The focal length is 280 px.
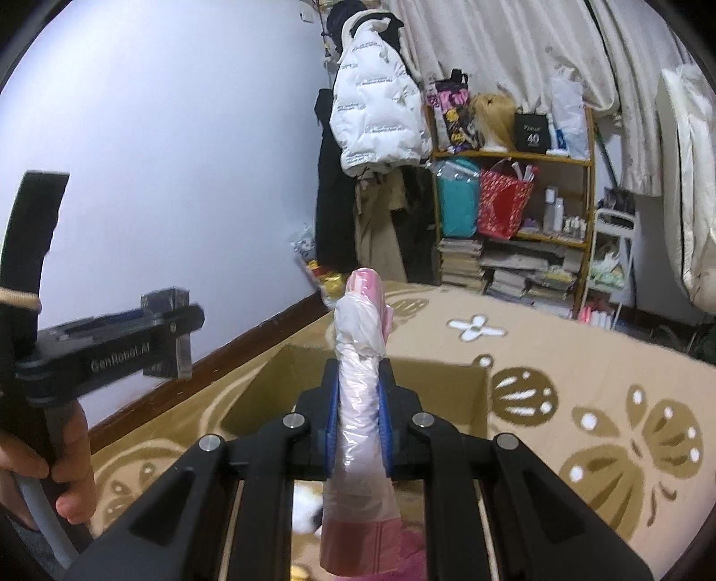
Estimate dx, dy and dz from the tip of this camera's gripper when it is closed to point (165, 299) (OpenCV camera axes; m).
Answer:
(-0.137, -0.035, 0.033)

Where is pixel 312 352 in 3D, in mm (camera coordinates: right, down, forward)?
(-54, 67, 326)

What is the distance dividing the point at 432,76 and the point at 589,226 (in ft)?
3.17

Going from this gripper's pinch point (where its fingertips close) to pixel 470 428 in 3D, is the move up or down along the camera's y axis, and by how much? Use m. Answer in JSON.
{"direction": "down", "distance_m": 0.128}

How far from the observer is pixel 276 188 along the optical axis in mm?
1181

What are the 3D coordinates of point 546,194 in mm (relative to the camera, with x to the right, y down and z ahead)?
(775, -420, 880)

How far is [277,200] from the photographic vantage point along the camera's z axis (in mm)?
1202

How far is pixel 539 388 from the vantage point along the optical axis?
327 millimetres

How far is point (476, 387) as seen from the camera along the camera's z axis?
0.885 ft

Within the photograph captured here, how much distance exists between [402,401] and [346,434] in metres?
0.03

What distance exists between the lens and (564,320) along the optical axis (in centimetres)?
45.9

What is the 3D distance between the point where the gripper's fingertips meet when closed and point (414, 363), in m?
0.17

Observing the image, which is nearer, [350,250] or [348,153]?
[348,153]

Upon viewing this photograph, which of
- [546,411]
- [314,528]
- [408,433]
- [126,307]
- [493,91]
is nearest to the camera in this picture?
[408,433]

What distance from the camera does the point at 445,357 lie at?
0.43 metres

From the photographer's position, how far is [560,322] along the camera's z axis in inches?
17.92

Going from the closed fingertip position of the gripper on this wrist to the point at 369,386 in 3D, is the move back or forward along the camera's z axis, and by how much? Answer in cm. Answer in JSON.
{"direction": "back", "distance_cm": 2.3}

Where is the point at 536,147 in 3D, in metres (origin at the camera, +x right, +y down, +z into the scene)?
(0.676, -0.565, 0.768)

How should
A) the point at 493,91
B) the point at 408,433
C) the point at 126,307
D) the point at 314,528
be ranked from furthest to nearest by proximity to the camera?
the point at 493,91, the point at 126,307, the point at 314,528, the point at 408,433

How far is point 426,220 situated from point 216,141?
40.46 inches

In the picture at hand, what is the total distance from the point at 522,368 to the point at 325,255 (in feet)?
3.27

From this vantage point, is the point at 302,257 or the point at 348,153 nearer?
the point at 348,153

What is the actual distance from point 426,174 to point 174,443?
136.2 cm

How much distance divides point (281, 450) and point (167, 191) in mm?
1144

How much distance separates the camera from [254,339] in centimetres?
127.7

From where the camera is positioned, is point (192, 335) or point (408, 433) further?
point (192, 335)

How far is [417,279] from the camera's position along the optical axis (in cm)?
131.9
